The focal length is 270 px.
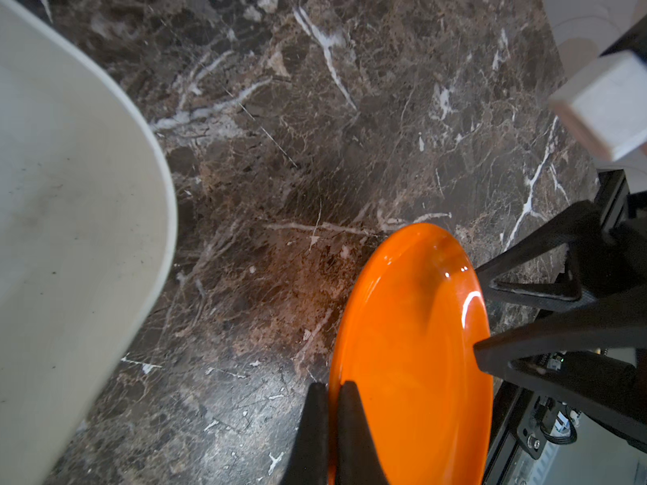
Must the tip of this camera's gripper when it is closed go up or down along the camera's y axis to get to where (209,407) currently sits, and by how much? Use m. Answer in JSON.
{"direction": "down", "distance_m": 0.042}

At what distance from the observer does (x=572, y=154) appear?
1.127 ft

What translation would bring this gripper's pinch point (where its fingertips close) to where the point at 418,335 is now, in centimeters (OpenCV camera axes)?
(4.6, -0.7, 4.2)

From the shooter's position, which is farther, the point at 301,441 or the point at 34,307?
the point at 34,307

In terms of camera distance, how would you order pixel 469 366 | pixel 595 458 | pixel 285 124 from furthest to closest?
pixel 595 458, pixel 285 124, pixel 469 366

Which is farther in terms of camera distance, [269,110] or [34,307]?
[269,110]

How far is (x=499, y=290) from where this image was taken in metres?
0.18

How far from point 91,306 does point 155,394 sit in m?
0.06

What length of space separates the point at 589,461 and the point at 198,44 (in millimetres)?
663

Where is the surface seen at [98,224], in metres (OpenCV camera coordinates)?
(-0.111, -0.009, 0.138)

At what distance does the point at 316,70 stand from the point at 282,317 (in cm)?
15.9

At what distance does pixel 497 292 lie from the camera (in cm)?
18.2

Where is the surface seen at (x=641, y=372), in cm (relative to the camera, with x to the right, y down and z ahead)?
(13.0, 4.9, 10.7)

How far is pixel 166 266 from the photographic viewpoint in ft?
0.28

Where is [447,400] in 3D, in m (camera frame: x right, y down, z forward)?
(0.071, 0.084, 0.153)

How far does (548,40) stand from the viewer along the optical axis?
30.9 centimetres

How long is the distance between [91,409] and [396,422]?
0.15 metres

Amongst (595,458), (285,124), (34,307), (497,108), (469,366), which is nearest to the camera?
(34,307)

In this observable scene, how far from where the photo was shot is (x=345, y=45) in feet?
0.64

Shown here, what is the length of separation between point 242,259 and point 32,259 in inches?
3.66

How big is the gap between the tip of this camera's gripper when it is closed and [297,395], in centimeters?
11.0

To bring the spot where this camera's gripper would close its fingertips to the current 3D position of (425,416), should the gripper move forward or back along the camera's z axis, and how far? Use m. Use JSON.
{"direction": "forward", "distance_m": 0.050}

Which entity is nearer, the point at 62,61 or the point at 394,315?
the point at 62,61

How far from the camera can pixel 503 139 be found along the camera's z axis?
280 millimetres

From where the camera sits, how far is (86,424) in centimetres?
14.1

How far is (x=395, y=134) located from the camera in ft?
0.72
